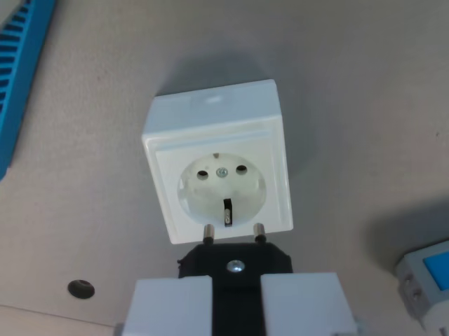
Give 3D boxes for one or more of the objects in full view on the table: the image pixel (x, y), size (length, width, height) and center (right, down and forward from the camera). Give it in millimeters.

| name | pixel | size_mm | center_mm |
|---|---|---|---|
| white power socket | [217, 157] | [60, 59, 51] | [-1, -5, 209] |

